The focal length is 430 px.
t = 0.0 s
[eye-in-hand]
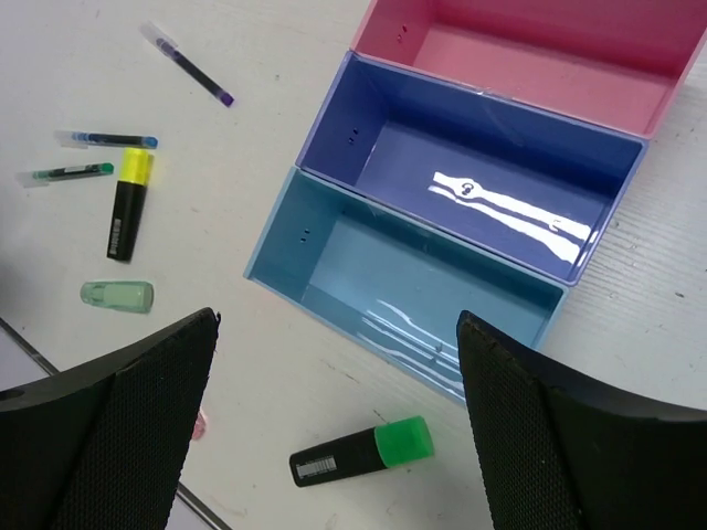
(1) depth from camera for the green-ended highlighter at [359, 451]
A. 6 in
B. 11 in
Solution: B.
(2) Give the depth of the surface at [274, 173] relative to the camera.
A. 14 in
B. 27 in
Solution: A.
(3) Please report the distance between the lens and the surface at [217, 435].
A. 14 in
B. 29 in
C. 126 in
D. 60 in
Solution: A.
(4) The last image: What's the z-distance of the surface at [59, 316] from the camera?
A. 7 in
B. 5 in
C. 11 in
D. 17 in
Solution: D.
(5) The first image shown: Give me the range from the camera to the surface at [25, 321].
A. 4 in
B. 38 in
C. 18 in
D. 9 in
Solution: C.
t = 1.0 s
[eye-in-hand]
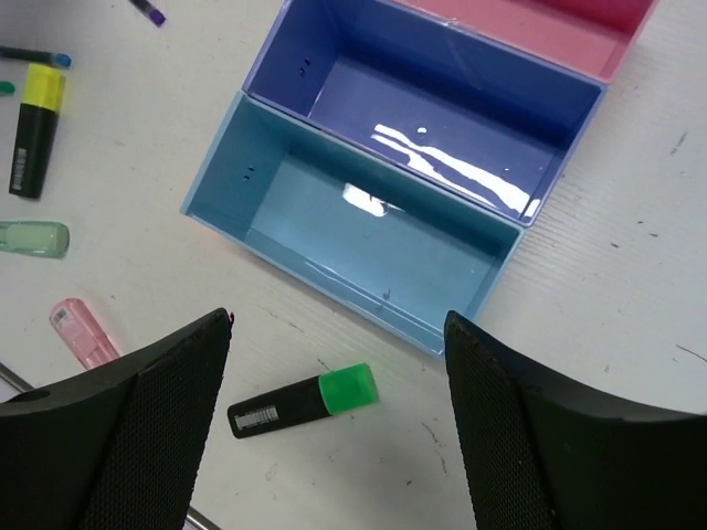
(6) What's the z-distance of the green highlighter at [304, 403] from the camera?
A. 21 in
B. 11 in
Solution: B.
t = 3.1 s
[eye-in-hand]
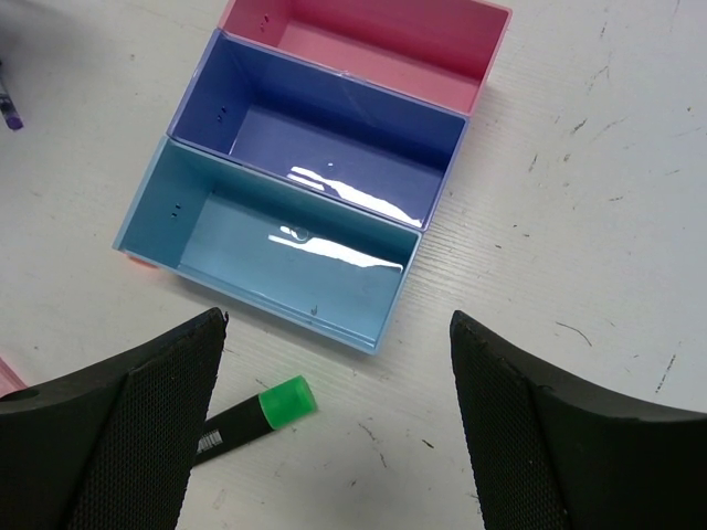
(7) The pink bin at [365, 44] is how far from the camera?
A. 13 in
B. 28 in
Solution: A.
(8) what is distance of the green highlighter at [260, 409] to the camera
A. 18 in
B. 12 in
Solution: B.
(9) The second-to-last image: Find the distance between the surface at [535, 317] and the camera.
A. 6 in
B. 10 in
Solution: B.
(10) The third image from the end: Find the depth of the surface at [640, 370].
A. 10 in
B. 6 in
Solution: A.
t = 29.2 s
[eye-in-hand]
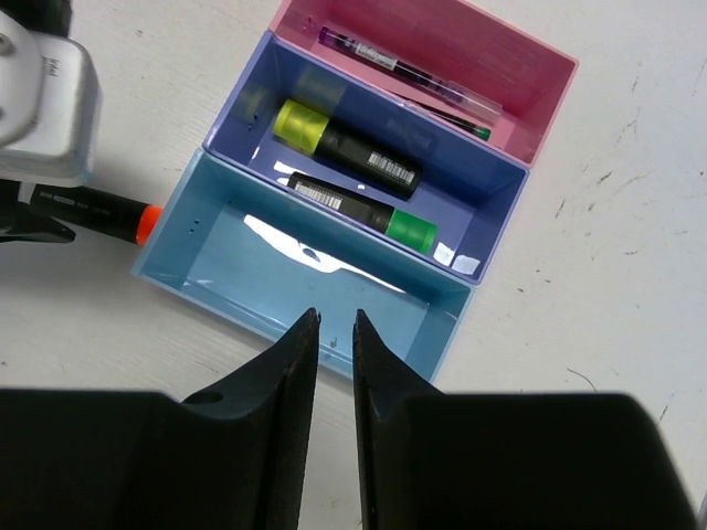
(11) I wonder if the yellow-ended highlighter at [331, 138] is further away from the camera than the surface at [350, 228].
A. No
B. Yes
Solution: B.
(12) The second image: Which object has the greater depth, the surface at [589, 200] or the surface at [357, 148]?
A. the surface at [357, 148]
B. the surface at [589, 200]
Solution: B.
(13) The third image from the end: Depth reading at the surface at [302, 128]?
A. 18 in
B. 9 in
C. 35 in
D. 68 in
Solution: B.
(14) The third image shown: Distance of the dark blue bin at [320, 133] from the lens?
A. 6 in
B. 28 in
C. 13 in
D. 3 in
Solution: C.
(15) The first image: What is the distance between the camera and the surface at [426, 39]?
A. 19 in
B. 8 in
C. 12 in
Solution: C.
